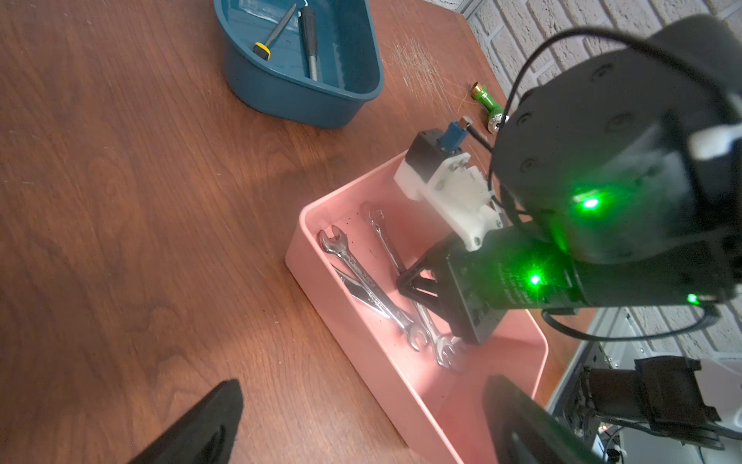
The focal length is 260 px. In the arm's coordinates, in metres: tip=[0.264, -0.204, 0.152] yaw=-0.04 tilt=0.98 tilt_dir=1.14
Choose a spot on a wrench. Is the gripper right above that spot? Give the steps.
Wrench: pixel (336, 247)
Spot straight below the gripper: (280, 366)
Gap right in the picture: about 0.040 m
Gap up in the picture: about 0.100 m
Picture right, in the arm's axes = (cos(yaw), sin(yaw)) = (cos(-0.04), sin(-0.04)) = (0.999, -0.040)
Picture up, in the arm's axes = (-sin(yaw), cos(yaw)) = (0.040, 0.999)
Move = gap right * picture right + gap up * picture up = 0.040 * (0.999, -0.040) + 0.100 * (0.040, 0.999) = (0.044, 0.098) m
Goal = tip + move = (0.264, -0.204) + (0.044, 0.098) = (0.308, -0.106) m
Length of the move = sqrt(0.044^2 + 0.098^2) = 0.107 m
Lined up (within 0.02 m)? 0.107 >= 0.02, so no
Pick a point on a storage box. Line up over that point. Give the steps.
Storage box: pixel (429, 429)
Spot straight below the gripper: (280, 366)
Gap right in the picture: about 0.089 m
Gap up in the picture: about -0.036 m
Picture right, in the arm's axes = (cos(yaw), sin(yaw)) = (cos(-0.04), sin(-0.04)) = (0.999, -0.040)
Picture up, in the arm's axes = (-sin(yaw), cos(yaw)) = (0.040, 0.999)
Move = gap right * picture right + gap up * picture up = 0.089 * (0.999, -0.040) + (-0.036) * (0.040, 0.999) = (0.087, -0.040) m
Goal = tip + move = (0.264, -0.204) + (0.087, -0.040) = (0.351, -0.244) m
Length of the move = sqrt(0.087^2 + (-0.040)^2) = 0.096 m
Lined up already (within 0.02 m)? 0.096 >= 0.02, so no
